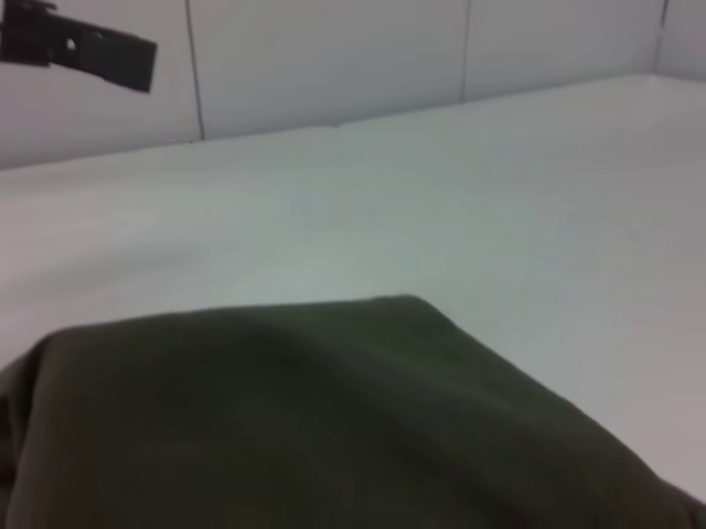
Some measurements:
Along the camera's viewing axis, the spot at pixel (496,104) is 93 cm out.
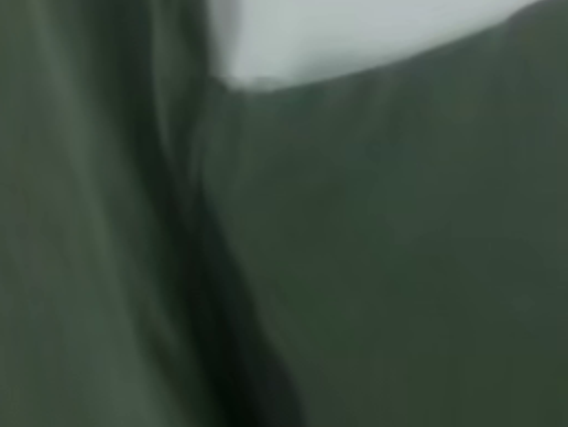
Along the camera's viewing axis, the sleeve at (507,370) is 22 cm out.
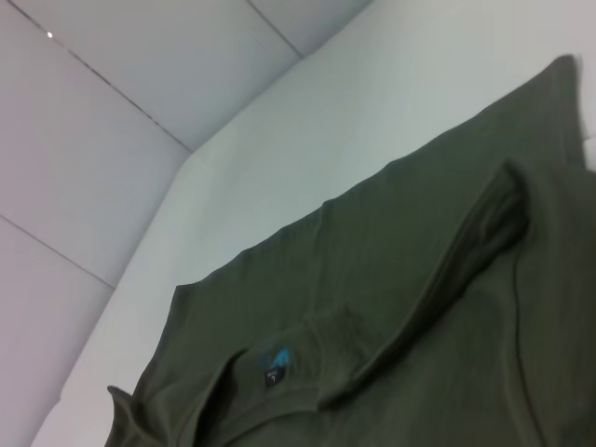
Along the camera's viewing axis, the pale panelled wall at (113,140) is 117 cm out.
